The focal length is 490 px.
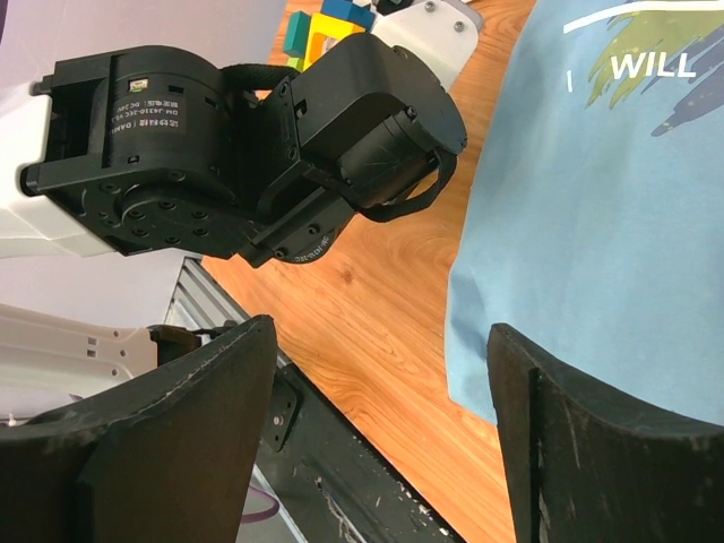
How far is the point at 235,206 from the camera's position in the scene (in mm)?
214

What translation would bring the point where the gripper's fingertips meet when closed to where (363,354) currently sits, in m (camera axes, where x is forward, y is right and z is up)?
(0.305, -0.003, -0.060)

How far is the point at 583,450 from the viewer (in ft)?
0.219

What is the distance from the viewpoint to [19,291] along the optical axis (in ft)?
2.303

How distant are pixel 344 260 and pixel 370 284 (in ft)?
0.166

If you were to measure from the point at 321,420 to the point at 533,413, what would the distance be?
0.414m

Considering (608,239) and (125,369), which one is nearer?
(608,239)

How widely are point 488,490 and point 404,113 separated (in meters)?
0.266

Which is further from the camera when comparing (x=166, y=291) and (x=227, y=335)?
(x=166, y=291)

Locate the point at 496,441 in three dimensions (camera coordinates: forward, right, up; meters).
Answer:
(0.335, 0.095, -0.120)

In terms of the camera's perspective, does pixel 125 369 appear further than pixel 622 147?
Yes

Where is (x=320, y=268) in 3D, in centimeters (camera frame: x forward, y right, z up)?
(52.7, -4.3, 0.3)

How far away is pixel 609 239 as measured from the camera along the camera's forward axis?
10.08 inches

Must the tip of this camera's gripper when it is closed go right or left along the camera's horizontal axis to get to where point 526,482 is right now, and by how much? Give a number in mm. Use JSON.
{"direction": "right", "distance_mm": 29}

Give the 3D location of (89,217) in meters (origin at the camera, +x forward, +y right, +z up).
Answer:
(0.206, -0.111, 0.022)

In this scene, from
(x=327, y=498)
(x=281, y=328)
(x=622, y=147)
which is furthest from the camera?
(x=281, y=328)

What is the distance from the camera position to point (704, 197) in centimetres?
21.6

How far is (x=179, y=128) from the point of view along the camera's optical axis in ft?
0.640

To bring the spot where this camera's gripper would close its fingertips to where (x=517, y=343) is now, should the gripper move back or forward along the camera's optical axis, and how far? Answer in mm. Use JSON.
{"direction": "back", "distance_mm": 35}

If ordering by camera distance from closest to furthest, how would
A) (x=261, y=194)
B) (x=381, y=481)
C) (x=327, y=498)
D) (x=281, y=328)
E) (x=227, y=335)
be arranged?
1. (x=227, y=335)
2. (x=261, y=194)
3. (x=381, y=481)
4. (x=327, y=498)
5. (x=281, y=328)

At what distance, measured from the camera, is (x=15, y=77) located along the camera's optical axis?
61.1cm

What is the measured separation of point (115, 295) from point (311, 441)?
0.457 meters

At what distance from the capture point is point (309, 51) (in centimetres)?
57.2

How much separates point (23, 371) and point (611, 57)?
437 mm

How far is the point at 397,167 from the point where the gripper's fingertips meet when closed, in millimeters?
91

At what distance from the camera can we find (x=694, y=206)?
219 millimetres

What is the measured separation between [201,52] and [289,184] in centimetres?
58.8
